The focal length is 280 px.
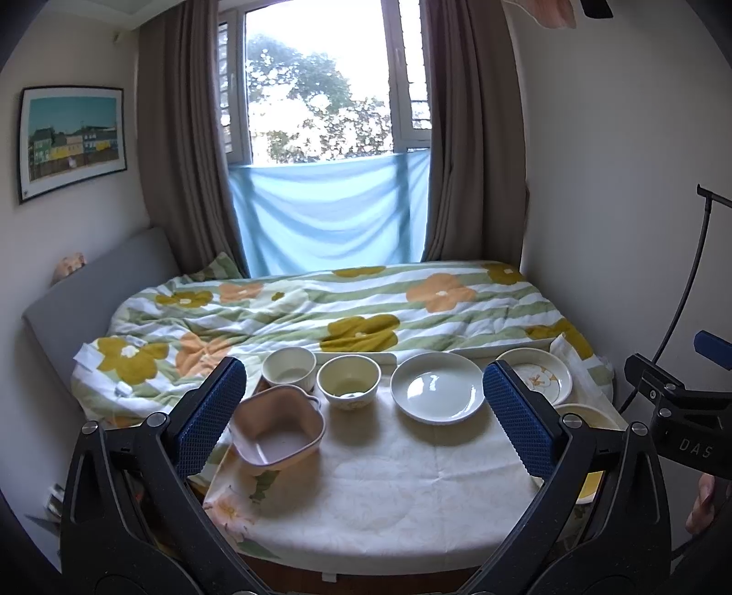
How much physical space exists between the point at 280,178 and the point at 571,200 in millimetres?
1484

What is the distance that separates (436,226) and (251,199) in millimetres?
1073

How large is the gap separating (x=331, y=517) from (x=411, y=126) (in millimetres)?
1683

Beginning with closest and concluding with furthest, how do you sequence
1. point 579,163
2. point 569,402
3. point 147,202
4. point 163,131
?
1. point 569,402
2. point 579,163
3. point 163,131
4. point 147,202

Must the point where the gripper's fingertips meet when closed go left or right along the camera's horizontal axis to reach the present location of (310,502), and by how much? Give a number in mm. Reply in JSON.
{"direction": "left", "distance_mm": 86}

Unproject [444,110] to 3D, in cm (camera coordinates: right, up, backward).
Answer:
(40.9, 89.5, -124.7)

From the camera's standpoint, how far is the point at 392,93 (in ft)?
4.381

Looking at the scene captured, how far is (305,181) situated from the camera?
1.485 m

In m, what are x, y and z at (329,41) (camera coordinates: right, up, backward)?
(-0.217, 1.394, -1.185)

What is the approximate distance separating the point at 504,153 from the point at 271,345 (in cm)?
143.8

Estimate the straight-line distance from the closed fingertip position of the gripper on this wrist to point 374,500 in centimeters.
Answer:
35.2

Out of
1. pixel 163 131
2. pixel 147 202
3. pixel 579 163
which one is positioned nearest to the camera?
pixel 579 163

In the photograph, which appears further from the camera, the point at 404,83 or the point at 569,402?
the point at 404,83

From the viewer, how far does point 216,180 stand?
1350mm

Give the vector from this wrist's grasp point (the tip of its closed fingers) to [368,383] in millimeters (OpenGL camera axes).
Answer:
(3, -167, -404)

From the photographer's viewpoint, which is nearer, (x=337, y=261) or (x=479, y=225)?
(x=479, y=225)

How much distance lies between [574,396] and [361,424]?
1.425ft

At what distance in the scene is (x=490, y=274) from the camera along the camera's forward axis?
1.298m

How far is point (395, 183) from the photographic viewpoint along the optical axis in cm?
152.9

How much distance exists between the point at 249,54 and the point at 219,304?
1446 millimetres

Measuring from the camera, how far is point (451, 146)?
1.288 m

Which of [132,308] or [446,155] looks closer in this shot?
[132,308]

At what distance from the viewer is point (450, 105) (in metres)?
1.205

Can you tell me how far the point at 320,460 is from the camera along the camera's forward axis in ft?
1.331

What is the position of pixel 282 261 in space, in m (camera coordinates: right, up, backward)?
(-0.517, 0.126, -1.685)

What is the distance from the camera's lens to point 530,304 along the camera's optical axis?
1.063 m

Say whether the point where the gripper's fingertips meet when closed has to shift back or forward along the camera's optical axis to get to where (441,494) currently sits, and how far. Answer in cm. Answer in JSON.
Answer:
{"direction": "forward", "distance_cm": 19.8}
